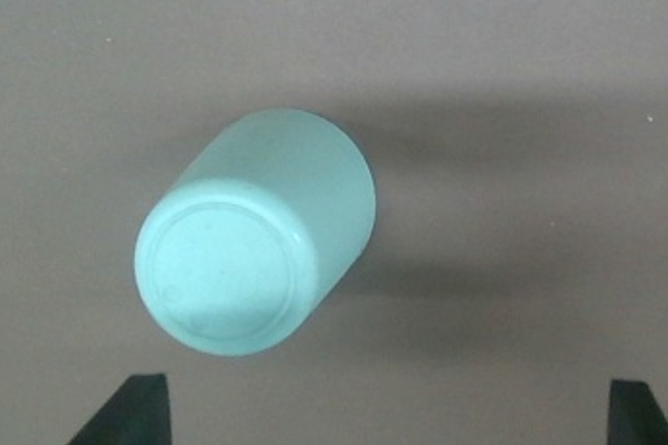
the light blue cup real width ... 2.3 in.
depth reading for the light blue cup ... 8.6 in.
